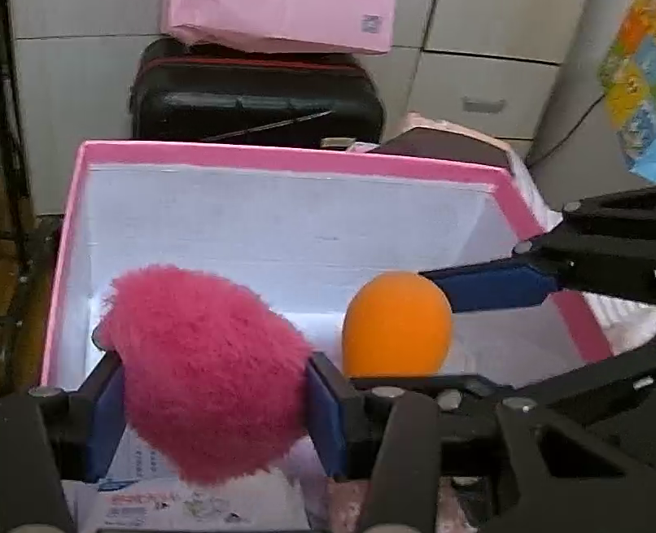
point-to-point distance the point at (299, 85)–the point at (5, 215) (cm): 66.4
the point at (257, 369) camera range (cm): 13.5
the point at (251, 414) depth (from camera) (cm): 13.2
